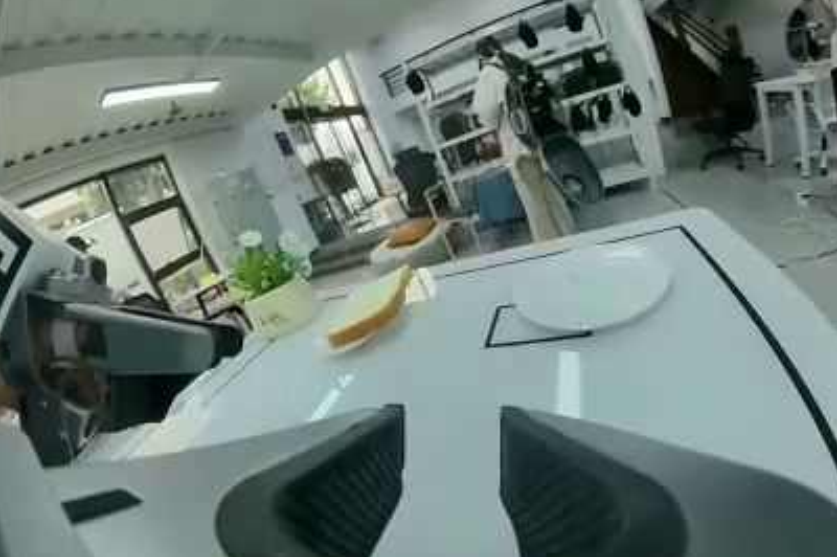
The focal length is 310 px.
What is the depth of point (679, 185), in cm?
252.8
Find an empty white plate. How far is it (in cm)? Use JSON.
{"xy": [593, 287], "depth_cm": 29.4}
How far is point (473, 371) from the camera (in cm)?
26.2
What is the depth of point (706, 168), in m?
2.611
